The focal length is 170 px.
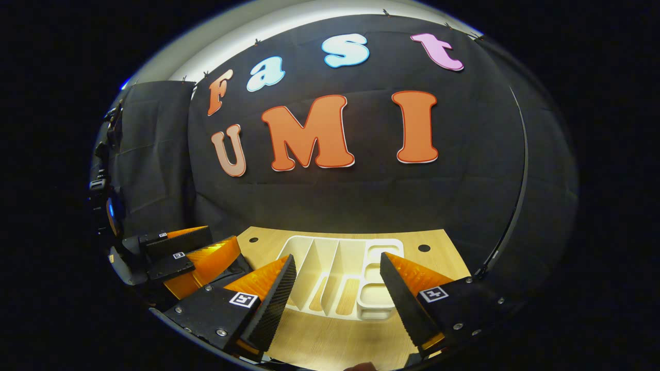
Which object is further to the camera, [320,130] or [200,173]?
[200,173]

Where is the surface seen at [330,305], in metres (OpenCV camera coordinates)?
(-0.005, 0.359, 0.355)

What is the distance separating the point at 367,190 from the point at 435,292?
1.927 ft

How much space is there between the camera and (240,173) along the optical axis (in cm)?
79.3

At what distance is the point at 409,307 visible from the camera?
6.8cm

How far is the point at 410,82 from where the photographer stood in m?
0.396

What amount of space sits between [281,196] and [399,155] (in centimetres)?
56.1

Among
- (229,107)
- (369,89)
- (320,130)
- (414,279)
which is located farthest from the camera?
(229,107)

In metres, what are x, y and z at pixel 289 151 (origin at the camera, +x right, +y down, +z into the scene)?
(-0.172, -0.181, 0.637)

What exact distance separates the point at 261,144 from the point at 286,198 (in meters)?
0.304

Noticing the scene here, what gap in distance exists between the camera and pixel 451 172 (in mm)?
515

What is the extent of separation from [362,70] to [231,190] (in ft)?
3.183

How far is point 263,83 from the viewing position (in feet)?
1.742

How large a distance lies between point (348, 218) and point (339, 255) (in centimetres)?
28.2

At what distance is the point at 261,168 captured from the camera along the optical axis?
2.378ft

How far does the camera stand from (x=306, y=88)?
0.501 m

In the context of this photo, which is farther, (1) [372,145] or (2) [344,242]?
(1) [372,145]

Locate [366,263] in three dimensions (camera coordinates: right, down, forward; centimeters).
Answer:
(8.1, 19.4, 35.2)

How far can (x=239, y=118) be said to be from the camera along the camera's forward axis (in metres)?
0.638

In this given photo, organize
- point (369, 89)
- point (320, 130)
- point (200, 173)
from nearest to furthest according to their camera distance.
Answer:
point (369, 89)
point (320, 130)
point (200, 173)

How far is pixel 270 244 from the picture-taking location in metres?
0.764

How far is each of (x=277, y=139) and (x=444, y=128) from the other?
2.105 ft

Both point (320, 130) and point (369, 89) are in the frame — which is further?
point (320, 130)
